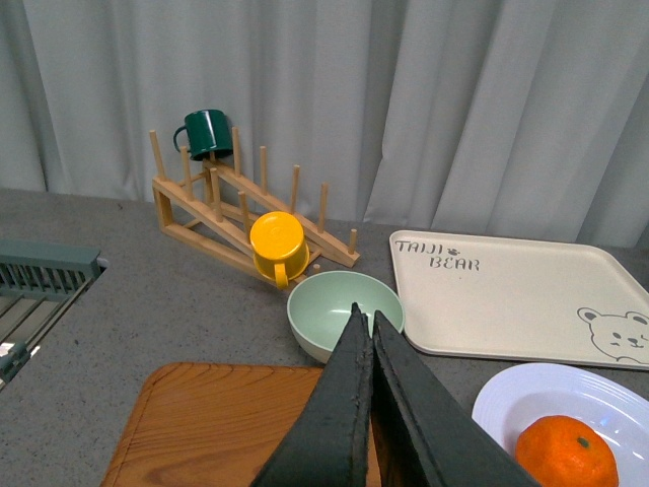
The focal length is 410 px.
Operator: Which one's nearer, pixel <92, 155> or pixel <23, 21>?
Robot: pixel <23, 21>
Operator: How far off is pixel <500, 125> from whoever took this picture? Report lengths in centimetres. Just the number.
Robot: 62.1
Operator: Give me the depth of pixel <514, 202>. Report lengths in centimetres. Just the number.
Robot: 70.9
Operator: Please give distance of pixel <248, 160> from pixel <92, 155>. Report lengths in centimetres. Just the number.
Robot: 29.6
